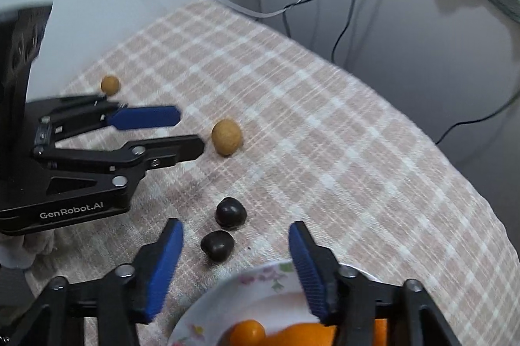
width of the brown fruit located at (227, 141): 2.8 centimeters
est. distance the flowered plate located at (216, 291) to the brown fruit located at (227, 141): 11.9 centimeters
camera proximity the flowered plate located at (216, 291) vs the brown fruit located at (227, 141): the flowered plate
